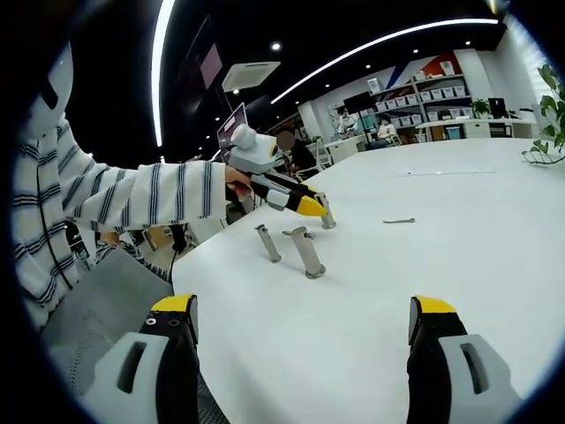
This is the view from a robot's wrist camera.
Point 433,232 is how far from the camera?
about 20.0 cm
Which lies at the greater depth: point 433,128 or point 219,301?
point 433,128
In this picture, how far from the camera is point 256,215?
about 60.7 cm
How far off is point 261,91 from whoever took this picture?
about 413.8 cm
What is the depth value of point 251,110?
about 178.4 cm
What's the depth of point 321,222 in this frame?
about 37.3 cm
